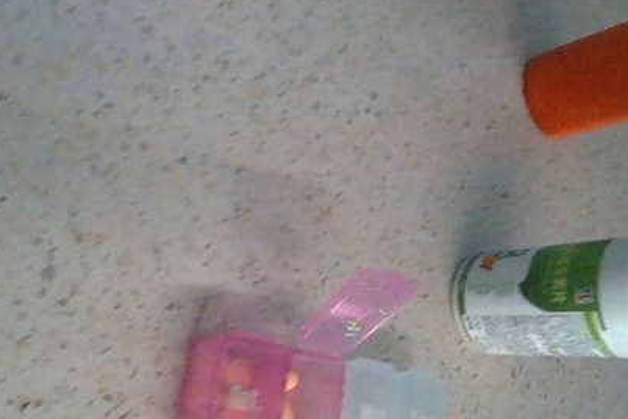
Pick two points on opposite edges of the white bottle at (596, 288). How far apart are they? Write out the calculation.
Real size ~ 4.7 cm
Edges: (596, 241), (596, 355)
Apparent size = 355 - 241 = 114 px
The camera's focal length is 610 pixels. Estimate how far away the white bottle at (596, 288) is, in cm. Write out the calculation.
Distance = focal length * real size / apparent size = 610 * 4.7 / 114 = 25.1 cm
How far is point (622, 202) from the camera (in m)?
0.422
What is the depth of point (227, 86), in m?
0.230
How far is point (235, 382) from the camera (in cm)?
19.2
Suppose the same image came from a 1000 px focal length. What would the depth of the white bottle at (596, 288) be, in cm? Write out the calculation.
Distance = focal length * real size / apparent size = 1000 * 4.7 / 114 = 41.2 cm
